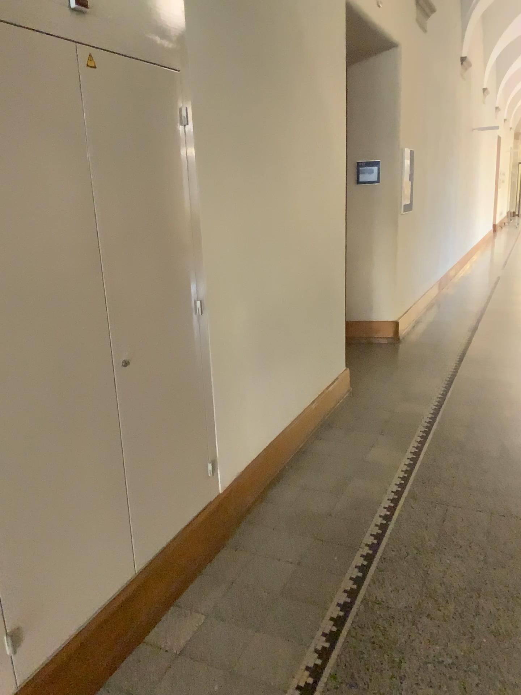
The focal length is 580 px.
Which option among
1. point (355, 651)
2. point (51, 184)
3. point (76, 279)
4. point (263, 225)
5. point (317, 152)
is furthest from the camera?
point (317, 152)

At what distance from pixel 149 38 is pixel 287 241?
1.41 metres

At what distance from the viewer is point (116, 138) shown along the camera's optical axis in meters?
1.79

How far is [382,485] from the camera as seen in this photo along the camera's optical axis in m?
3.00

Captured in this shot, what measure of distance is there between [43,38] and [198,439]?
1529 millimetres

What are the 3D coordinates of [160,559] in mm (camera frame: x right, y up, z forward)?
(-372, -823, 2162)

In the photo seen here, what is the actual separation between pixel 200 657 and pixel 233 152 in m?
1.97

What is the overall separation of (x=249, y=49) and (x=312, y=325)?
5.20ft

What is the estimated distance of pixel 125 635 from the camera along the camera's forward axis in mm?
1950

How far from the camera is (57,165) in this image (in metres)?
1.57

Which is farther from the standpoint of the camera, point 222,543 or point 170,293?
point 222,543

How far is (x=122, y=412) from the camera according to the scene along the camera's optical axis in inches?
75.4

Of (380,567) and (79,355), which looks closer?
(79,355)

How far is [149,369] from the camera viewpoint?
203 centimetres

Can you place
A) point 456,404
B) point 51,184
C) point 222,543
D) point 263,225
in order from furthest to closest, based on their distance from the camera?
point 456,404
point 263,225
point 222,543
point 51,184

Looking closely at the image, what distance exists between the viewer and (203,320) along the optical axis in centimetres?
238

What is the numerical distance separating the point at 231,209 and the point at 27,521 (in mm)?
1529

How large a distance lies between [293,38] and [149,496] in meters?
2.39

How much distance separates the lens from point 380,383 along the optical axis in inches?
178

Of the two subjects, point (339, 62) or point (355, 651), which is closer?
point (355, 651)

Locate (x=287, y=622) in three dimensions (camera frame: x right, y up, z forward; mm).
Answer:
(102, -1015, 2076)

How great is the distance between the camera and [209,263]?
239 centimetres

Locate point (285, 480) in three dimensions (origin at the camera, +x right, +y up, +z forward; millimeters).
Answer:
(137, -754, 3088)
